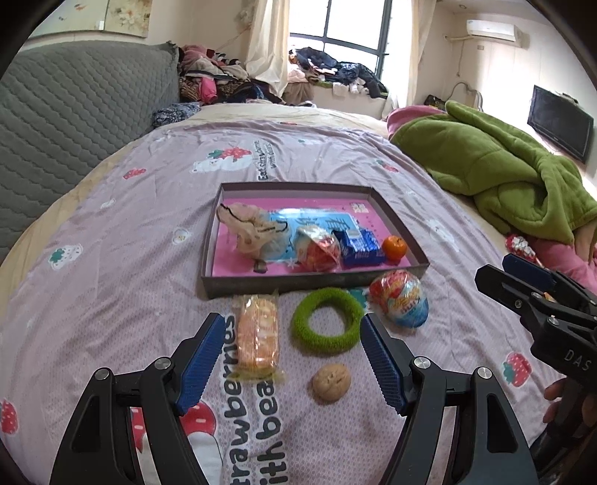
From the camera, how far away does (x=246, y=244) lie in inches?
10.41

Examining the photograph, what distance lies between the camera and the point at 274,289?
0.258 meters

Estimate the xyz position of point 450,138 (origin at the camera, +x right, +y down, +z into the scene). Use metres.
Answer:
(0.516, -0.387, 0.559)

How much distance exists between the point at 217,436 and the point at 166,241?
0.266 m

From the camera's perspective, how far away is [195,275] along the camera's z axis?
270 millimetres

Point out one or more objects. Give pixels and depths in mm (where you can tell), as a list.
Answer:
- green ring (326, 320)
- big foil egg (404, 303): 222 mm
- grey headboard (75, 123)
- beige scrunchie (247, 223): 261 mm
- walnut (331, 382): 168 mm
- orange wafer pack (258, 331): 204 mm

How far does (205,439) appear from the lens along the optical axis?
0.450ft

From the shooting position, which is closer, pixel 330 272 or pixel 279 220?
pixel 330 272

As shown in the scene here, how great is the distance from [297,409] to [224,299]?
0.144 m

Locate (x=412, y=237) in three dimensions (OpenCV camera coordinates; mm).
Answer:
(184, -29, 327)

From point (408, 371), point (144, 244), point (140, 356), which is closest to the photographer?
point (408, 371)

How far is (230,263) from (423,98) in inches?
132.46

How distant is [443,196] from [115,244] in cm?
72.0

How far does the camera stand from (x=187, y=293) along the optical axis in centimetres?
24.9

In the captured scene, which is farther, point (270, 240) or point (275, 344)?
point (270, 240)

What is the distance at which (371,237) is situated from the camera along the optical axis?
0.319 metres

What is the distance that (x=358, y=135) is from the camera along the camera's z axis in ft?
2.708

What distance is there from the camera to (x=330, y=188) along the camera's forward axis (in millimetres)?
433
